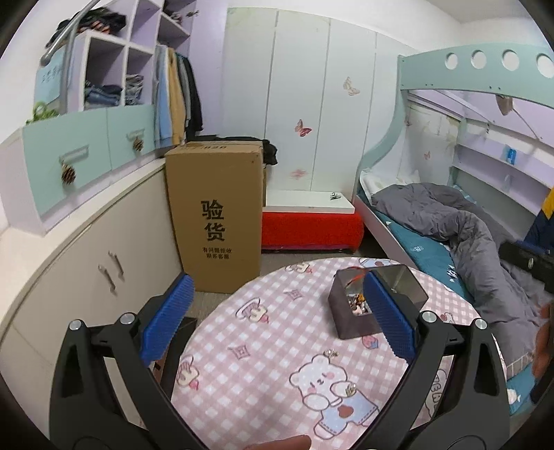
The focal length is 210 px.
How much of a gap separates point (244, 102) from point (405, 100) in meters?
1.297

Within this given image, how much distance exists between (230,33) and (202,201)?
4.101 ft

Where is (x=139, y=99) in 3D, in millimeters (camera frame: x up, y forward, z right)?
(563, 776, -685)

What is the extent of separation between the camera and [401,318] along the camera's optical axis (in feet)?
0.223

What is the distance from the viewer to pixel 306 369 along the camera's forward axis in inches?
9.04

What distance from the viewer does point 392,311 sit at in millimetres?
75

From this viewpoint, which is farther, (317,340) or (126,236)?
(126,236)

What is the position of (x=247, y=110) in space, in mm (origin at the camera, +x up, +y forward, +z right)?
(739, 1394, -221)

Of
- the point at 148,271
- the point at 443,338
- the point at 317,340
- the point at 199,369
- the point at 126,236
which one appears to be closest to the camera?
the point at 443,338

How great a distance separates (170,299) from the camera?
0.082 metres

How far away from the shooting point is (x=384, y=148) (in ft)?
5.080

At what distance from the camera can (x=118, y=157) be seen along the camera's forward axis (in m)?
0.629

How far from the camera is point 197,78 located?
3.825 ft

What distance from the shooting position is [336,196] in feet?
5.324

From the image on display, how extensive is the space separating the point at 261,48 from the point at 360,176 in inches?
48.88

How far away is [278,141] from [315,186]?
0.465 m

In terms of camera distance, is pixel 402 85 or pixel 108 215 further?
pixel 402 85

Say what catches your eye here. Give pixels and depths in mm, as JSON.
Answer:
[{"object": "round table", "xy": [277, 373], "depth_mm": 223}]
